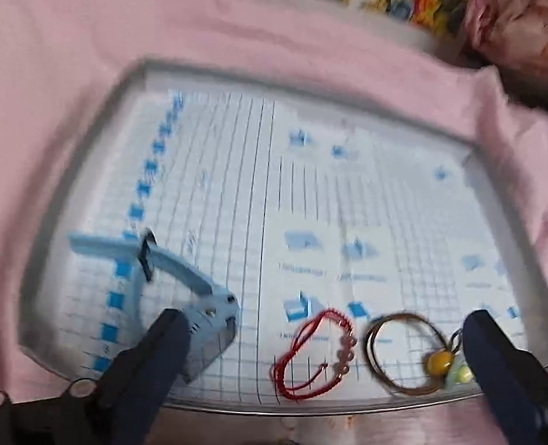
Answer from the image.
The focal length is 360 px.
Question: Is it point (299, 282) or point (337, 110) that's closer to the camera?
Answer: point (299, 282)

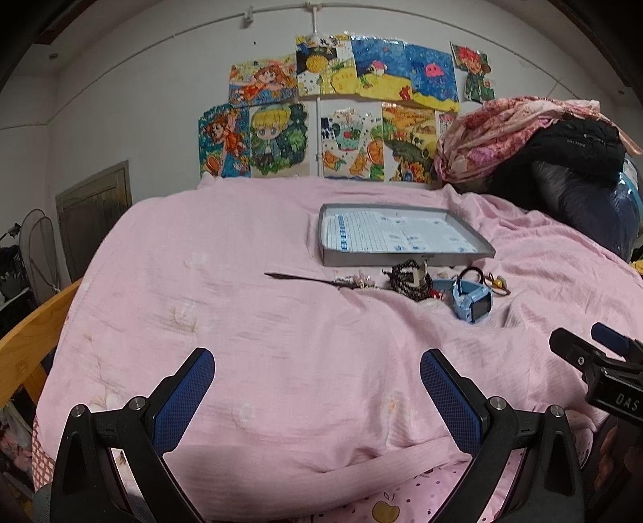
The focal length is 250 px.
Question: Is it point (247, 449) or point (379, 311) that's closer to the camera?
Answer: point (247, 449)

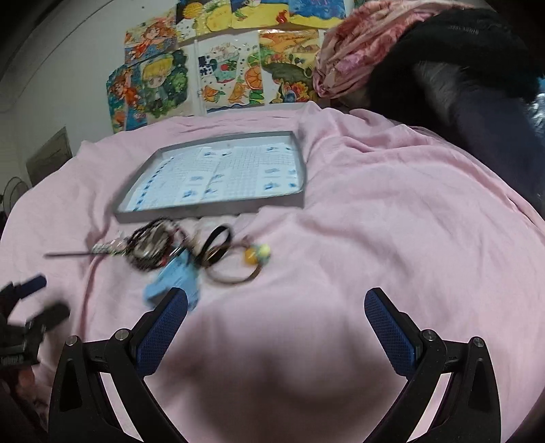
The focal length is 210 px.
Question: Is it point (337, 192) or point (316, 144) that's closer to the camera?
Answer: point (337, 192)

